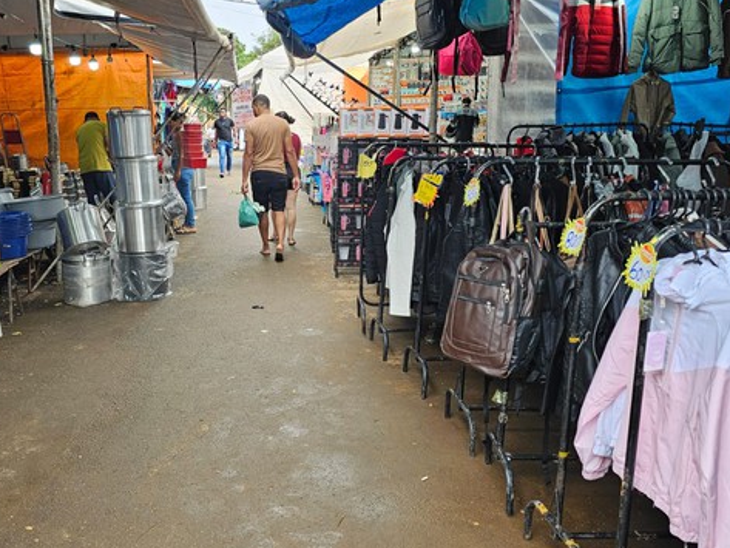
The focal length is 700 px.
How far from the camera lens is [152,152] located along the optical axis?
23.3 feet

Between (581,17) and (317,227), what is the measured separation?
7133 mm

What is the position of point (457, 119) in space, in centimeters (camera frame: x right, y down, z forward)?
(103, -173, 789)

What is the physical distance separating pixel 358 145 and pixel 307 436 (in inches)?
175

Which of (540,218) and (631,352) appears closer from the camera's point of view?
(631,352)

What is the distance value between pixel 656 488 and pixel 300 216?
11.2 m

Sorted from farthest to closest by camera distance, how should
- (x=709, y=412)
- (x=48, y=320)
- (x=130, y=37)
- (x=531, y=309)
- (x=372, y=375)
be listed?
(x=130, y=37) > (x=48, y=320) > (x=372, y=375) > (x=531, y=309) > (x=709, y=412)

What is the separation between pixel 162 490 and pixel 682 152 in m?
4.46

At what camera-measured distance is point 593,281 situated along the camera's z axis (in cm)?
280

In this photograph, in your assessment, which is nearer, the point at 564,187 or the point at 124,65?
the point at 564,187

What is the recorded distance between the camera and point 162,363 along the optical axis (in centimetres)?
550

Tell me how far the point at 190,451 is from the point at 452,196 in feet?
7.47

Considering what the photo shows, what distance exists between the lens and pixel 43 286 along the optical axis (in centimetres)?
796

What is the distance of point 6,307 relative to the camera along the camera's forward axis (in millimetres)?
7096

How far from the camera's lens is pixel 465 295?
11.6ft

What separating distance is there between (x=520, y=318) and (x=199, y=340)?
11.7ft

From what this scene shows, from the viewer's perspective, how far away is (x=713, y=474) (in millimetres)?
2235

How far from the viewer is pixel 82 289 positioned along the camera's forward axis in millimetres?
7054

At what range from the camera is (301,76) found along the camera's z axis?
2041 cm

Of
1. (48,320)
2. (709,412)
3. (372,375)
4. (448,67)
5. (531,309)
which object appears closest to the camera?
(709,412)

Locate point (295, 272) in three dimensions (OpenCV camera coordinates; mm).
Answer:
(-870, -20, 8733)

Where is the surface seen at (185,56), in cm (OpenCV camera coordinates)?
(-321, -390, 1246)

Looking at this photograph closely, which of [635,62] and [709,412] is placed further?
[635,62]
